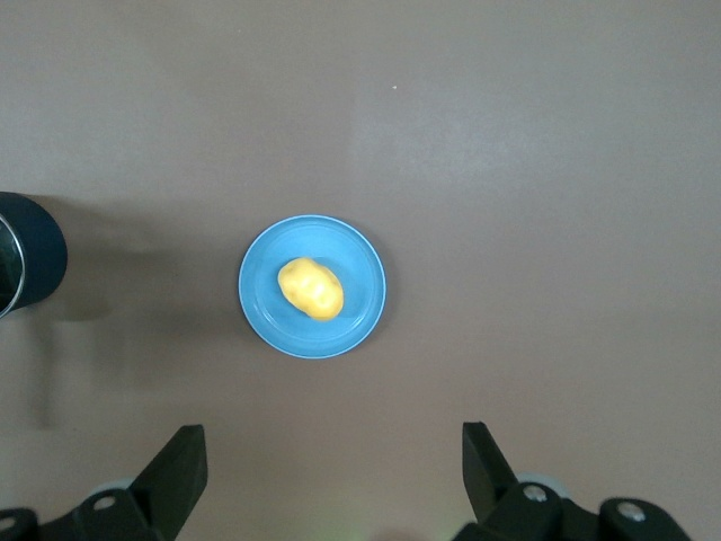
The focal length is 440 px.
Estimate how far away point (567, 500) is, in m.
0.10
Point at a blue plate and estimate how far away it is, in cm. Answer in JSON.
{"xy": [323, 239], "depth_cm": 58.0}
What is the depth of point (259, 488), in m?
0.66
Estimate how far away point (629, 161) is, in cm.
56.3
